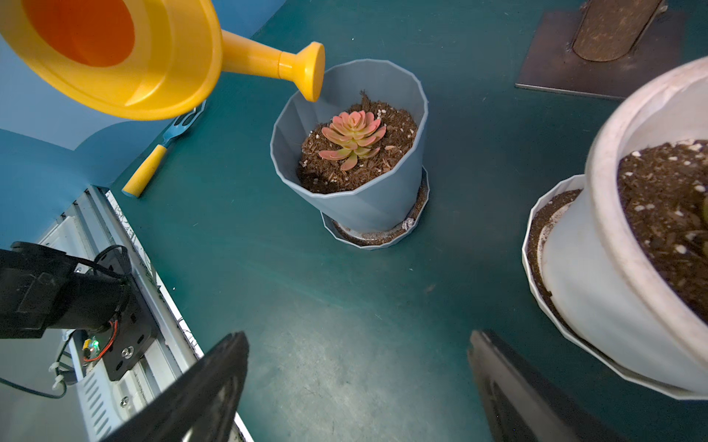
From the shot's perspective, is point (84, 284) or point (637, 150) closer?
point (637, 150)

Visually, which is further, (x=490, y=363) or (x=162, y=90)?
(x=162, y=90)

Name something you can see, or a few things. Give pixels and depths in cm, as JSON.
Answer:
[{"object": "can", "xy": [126, 76], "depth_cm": 14.5}, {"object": "pink-green succulent", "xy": [352, 137], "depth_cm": 23.7}, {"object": "faceted blue pot", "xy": [368, 206], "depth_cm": 20.7}, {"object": "yellow-handled garden fork", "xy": [147, 168], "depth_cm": 46.9}, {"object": "metal base plate", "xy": [556, 68], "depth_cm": 32.2}]

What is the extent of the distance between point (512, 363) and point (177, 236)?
45.5 centimetres

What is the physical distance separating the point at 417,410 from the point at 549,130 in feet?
1.037

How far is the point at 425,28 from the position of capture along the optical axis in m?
0.435

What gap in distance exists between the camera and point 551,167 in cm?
27.5

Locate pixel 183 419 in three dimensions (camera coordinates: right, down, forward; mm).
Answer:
(-41, 48, 60)

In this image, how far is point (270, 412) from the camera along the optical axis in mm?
252

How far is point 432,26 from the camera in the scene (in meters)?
0.431

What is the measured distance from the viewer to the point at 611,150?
4.98 inches

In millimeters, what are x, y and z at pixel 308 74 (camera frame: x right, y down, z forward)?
(-36, -97, 193)

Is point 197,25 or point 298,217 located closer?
point 197,25

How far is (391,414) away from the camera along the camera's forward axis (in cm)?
22.4

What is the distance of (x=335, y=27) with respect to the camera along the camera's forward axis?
0.517 meters

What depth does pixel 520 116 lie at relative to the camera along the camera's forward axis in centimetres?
31.2

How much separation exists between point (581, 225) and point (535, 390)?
0.140m

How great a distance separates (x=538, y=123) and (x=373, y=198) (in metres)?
0.249
